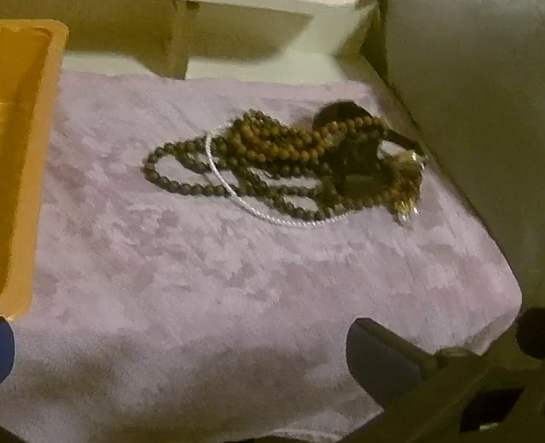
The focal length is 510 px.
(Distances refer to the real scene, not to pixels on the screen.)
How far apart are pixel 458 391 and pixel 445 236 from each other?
31.8cm

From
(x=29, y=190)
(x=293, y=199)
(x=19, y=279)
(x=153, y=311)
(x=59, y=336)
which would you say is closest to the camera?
(x=19, y=279)

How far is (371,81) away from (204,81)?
203 millimetres

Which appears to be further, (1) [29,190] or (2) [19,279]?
(1) [29,190]

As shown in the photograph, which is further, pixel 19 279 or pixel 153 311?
pixel 153 311

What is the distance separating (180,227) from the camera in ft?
1.037

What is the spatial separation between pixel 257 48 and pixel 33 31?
256 mm

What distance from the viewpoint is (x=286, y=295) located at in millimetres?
304

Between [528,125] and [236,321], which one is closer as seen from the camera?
[236,321]

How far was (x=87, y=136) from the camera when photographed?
13.48 inches

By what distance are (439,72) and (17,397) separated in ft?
1.400

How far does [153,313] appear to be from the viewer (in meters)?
0.272

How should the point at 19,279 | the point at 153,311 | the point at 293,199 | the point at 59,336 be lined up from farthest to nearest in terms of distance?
the point at 293,199, the point at 153,311, the point at 59,336, the point at 19,279

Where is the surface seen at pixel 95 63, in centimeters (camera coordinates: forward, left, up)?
(42.6, 15.8, 14.4)

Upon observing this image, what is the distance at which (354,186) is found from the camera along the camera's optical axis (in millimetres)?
369

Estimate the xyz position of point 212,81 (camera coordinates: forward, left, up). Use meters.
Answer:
(0.437, 0.051, 0.123)

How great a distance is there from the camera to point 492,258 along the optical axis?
1.254 ft

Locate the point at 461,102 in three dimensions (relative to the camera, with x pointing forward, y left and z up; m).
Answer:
(0.420, -0.169, 0.101)

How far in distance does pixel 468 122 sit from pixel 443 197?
0.069 meters

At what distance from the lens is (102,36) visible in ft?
1.489

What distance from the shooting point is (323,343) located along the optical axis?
0.298m

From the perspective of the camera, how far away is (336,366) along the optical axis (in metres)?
0.308

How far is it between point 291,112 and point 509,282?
0.235 metres
